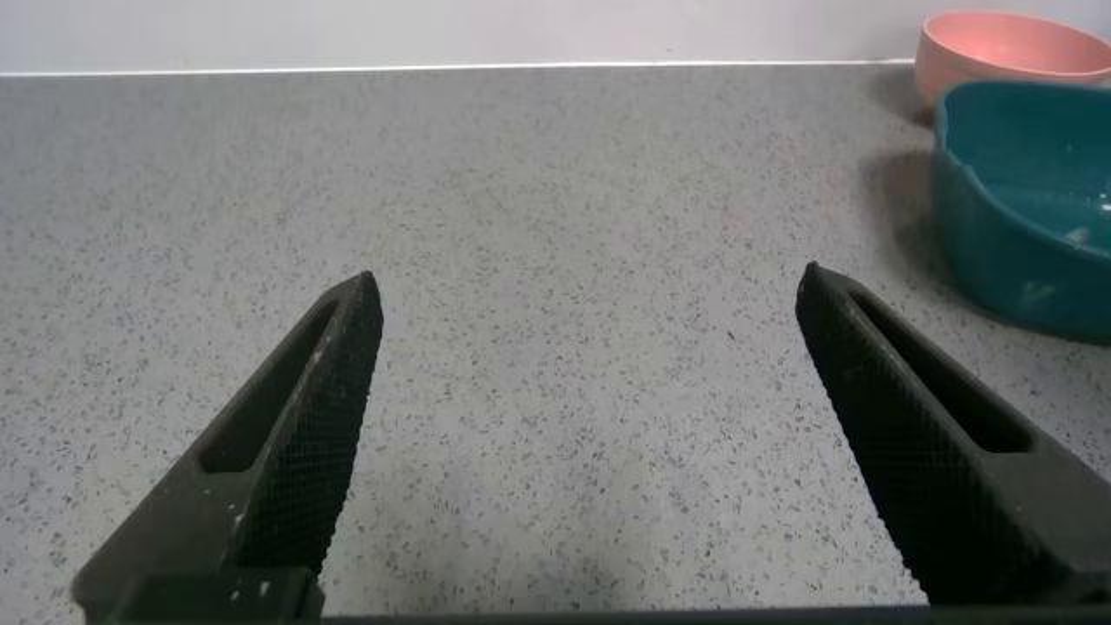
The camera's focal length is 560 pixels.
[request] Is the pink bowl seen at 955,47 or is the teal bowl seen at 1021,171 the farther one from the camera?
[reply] pink bowl
